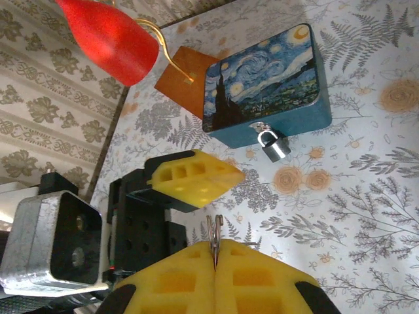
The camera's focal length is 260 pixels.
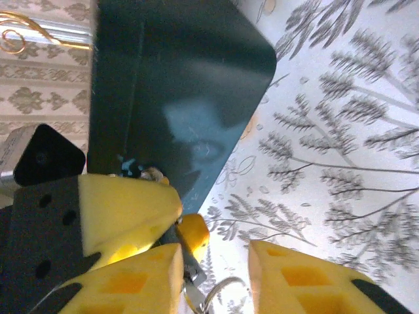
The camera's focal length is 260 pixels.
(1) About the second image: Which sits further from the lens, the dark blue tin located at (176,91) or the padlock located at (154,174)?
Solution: The padlock
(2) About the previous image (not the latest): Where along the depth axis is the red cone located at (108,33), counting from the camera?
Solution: ~30.3 centimeters
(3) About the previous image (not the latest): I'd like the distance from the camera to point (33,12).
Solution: ~60.3 centimeters
